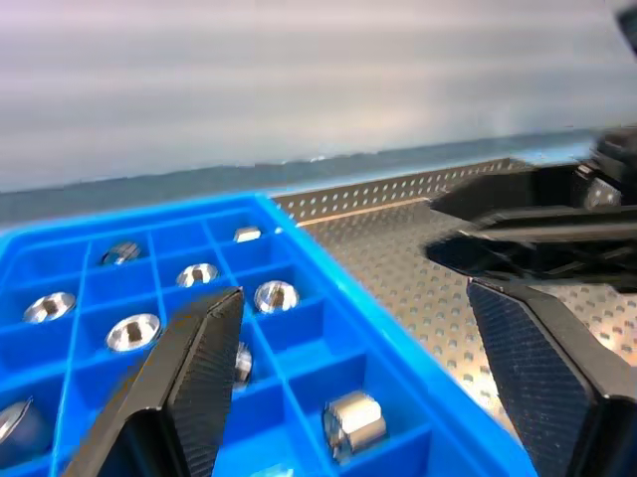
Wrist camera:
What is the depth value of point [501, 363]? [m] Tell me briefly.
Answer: From the viewpoint of this photo, point [501, 363] is 0.088 meters away.
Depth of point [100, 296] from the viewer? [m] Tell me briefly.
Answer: Point [100, 296] is at a depth of 0.288 meters.
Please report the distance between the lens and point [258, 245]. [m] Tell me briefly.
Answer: The range from the camera to point [258, 245] is 0.340 meters.
